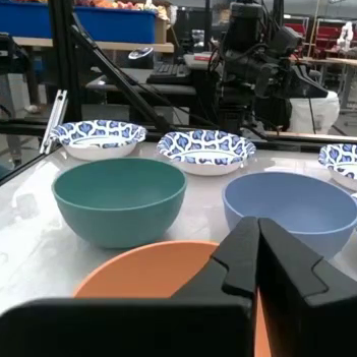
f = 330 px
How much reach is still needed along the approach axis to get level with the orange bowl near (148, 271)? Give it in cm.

approximately 11.9 centimetres

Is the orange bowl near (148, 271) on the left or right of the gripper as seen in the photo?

left

